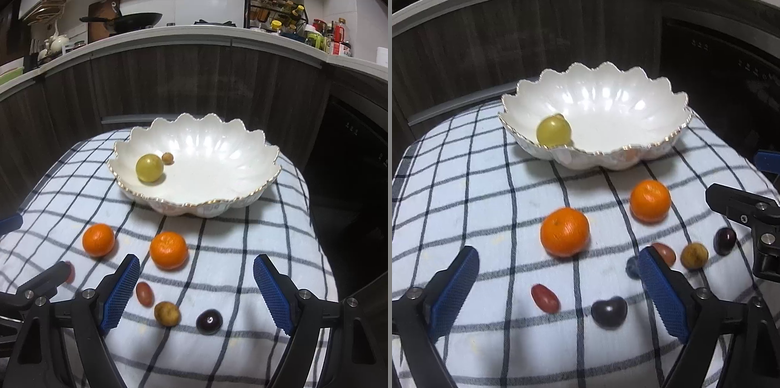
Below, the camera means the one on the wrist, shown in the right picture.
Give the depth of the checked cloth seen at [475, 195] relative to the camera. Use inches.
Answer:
10.7 in
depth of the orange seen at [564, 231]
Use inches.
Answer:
7.4 in
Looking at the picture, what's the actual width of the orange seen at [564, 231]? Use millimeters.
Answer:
47 mm
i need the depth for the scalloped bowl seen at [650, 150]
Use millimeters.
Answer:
224 mm
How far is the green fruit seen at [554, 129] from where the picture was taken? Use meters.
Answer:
0.279 m
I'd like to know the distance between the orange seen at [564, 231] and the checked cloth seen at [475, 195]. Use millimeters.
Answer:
145 mm
